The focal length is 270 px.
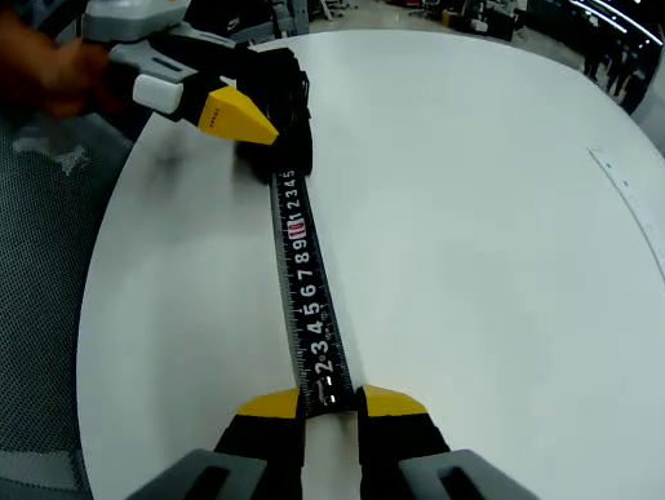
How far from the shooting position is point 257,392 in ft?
0.408

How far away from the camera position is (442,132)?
22.3 centimetres

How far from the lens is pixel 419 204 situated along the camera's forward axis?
0.589ft

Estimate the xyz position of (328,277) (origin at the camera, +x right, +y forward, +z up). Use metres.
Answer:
(-0.002, 0.156, -0.016)

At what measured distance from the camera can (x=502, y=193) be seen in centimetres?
18.3

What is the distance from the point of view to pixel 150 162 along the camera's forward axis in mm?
237

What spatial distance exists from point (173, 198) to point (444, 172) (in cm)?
22.4

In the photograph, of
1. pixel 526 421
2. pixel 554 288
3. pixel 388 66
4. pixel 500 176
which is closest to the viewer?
pixel 526 421

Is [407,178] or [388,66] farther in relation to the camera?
[388,66]

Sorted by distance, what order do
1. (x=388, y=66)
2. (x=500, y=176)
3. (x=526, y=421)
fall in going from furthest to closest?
(x=388, y=66) > (x=500, y=176) > (x=526, y=421)

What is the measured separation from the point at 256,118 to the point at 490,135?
0.221 metres

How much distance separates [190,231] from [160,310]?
6.2cm

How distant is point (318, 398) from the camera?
10.6 cm

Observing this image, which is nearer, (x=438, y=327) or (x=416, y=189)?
(x=438, y=327)

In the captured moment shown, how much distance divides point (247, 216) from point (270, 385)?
4.45 inches

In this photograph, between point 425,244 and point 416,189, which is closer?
point 425,244

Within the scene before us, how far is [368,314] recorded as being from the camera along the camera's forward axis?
0.143 m

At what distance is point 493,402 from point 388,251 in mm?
110

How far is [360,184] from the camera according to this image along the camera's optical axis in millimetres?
191

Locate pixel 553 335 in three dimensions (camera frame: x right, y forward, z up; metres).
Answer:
(0.140, 0.124, -0.053)

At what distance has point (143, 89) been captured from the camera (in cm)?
11.2

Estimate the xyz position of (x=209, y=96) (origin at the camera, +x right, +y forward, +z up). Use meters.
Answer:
(-0.069, 0.125, 0.088)

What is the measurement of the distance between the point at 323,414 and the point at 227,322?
0.076 metres
